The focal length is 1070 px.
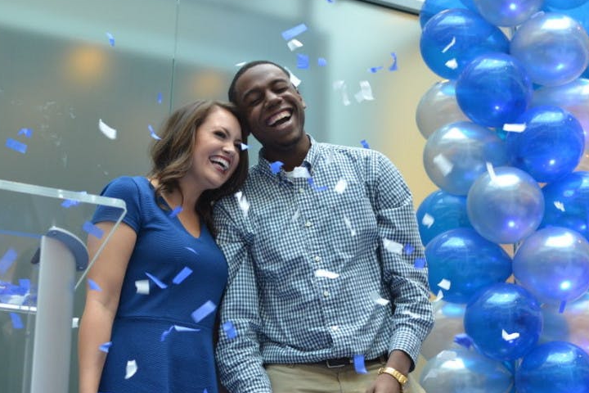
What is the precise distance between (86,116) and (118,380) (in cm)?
170

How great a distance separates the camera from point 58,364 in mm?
1760

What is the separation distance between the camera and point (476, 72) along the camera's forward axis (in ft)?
10.1

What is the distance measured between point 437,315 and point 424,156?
49 cm

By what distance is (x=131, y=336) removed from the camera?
2151 mm

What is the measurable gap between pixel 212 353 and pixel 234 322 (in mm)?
83

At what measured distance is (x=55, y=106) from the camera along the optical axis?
361 cm

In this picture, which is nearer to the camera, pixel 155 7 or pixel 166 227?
pixel 166 227

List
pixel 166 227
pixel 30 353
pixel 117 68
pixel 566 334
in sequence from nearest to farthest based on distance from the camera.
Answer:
1. pixel 30 353
2. pixel 166 227
3. pixel 566 334
4. pixel 117 68

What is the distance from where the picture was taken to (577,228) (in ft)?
10.1

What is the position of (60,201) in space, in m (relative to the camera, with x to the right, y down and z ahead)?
(-0.36, 0.01, 1.67)

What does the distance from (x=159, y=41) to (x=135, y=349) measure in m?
1.93

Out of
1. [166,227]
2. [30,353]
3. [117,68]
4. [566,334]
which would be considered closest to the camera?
[30,353]

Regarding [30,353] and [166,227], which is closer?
[30,353]

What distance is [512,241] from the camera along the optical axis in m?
2.97

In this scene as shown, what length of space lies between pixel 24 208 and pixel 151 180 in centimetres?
75

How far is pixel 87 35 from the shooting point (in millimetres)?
3730

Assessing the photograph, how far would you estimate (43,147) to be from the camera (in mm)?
3553

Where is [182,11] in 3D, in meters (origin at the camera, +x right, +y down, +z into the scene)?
(-0.41, -0.68, 3.92)

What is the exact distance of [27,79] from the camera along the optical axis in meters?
3.59

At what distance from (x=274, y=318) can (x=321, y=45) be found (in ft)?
6.74

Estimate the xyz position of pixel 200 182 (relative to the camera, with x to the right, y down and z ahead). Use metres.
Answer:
(-0.21, -0.03, 2.37)

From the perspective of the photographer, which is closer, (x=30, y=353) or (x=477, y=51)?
(x=30, y=353)
